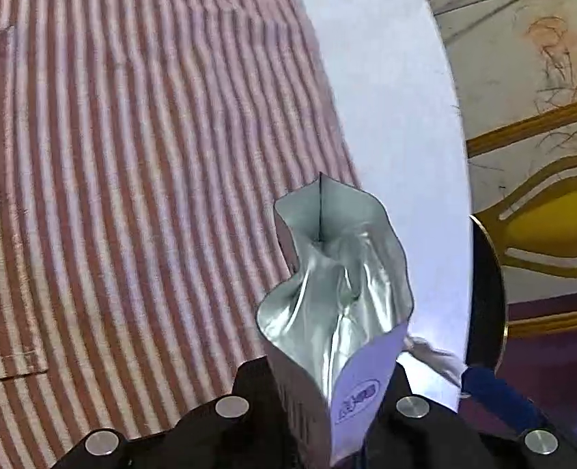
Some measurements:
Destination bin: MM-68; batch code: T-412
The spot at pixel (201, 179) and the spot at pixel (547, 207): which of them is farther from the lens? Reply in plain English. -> Depth comparison of the spot at pixel (201, 179) and the spot at pixel (547, 207): the farther is the spot at pixel (547, 207).
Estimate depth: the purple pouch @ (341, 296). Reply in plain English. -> From the viewpoint of this photo, the purple pouch @ (341, 296) is 67 mm away.
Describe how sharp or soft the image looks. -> Slightly soft and grainy
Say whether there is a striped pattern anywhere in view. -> Yes, there is.
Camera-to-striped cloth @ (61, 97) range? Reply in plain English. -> The depth of the striped cloth @ (61, 97) is 152 mm.
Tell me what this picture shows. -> A black gripper is at an open silver and lilac packet above a white table with a brown-and-white striped cloth on it.
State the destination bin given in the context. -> MM-68
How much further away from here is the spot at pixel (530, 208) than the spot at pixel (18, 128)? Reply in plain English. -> Taking the spot at pixel (18, 128) as the reference, the spot at pixel (530, 208) is farther away by 542 mm.
